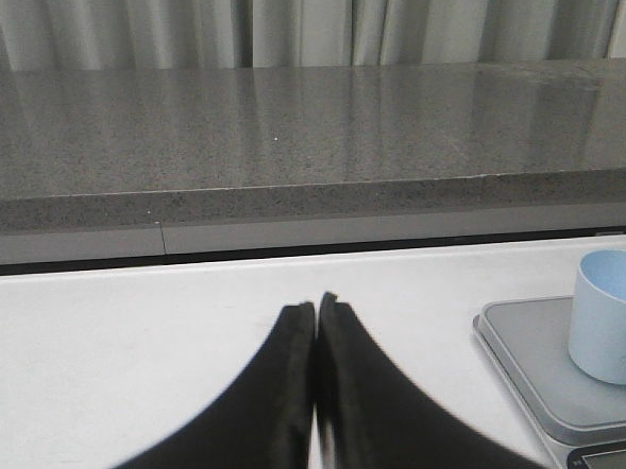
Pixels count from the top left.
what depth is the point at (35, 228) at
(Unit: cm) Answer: About 57.3 centimetres.
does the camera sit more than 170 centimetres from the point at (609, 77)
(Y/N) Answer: N
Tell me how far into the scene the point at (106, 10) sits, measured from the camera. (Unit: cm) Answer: Estimated at 104.2 centimetres.
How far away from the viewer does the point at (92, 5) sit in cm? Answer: The point at (92, 5) sits about 102.2 centimetres away.
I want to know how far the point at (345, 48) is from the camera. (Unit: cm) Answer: Roughly 112.2 centimetres.
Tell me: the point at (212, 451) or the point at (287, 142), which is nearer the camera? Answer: Looks like the point at (212, 451).
